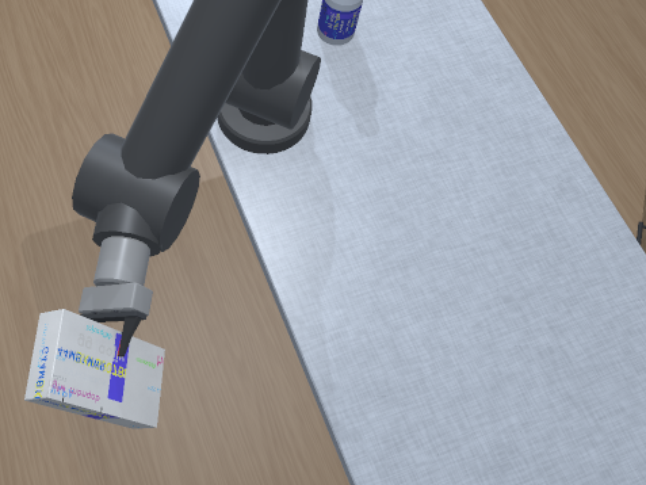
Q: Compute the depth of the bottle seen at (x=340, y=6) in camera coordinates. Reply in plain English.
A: Approximately 111.4 centimetres.
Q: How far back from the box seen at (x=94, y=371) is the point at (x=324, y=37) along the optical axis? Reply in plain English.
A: About 42.0 centimetres.
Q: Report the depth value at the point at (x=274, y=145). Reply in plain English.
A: Approximately 107.2 centimetres.
